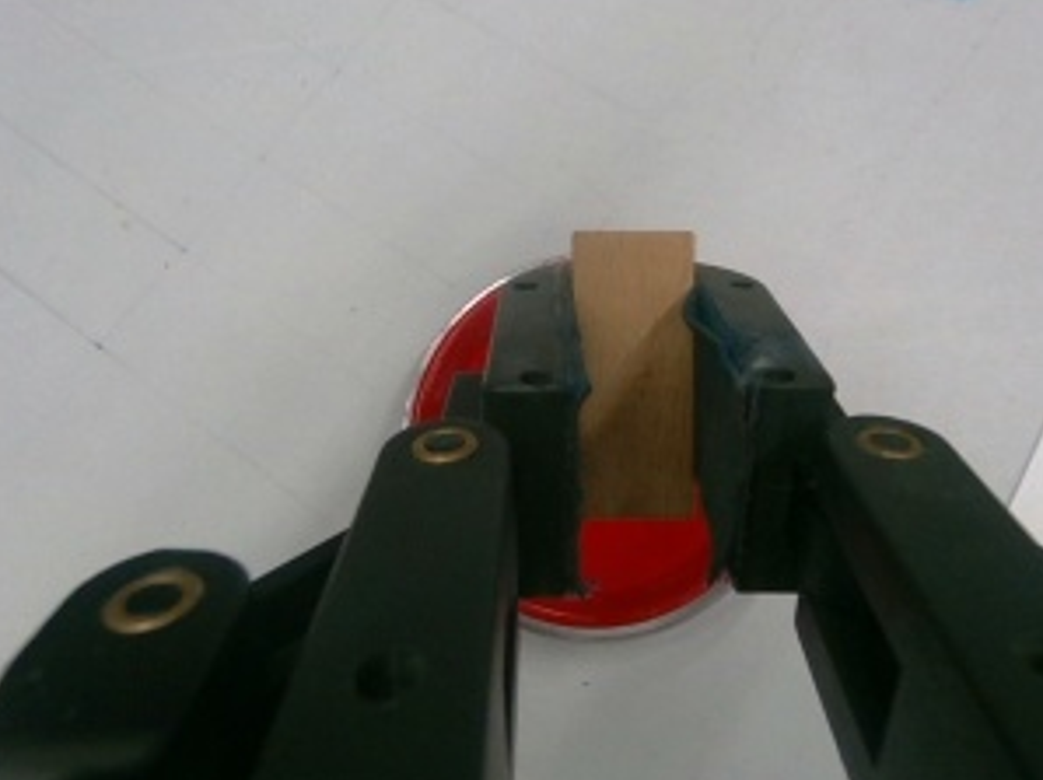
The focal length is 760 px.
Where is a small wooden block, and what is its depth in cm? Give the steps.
Pixel: (631, 267)
Edge pixels: (631, 232), (631, 515)
Apparent span = 515 − 232 = 283 px
Physical span ≈ 3.9 cm
Depth = focal length × physical span ÷ apparent span = 760 × 3.9 ÷ 283 = 10.5 cm
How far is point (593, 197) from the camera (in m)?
0.18
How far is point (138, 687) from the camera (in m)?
0.05
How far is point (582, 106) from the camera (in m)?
0.19
